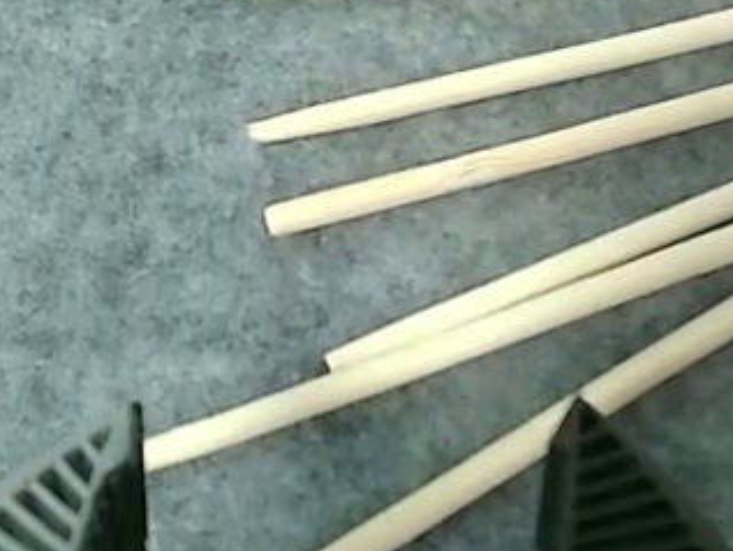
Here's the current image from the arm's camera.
### Which sits further from the lens, point (12, 524) or point (500, 72)?
Point (500, 72) is more distant.

### Please determine how far apart point (440, 447) and point (12, 524) are.
Somewhere around 2.8 in.

### Please report the distance between the lens and point (33, 366).
That's 5.9 in.

### How far away from the viewer does point (82, 153) sit?
Roughly 6.2 in from the viewpoint.

### Is it more than 10 in from the camera to point (440, 447)? (yes/no)
no

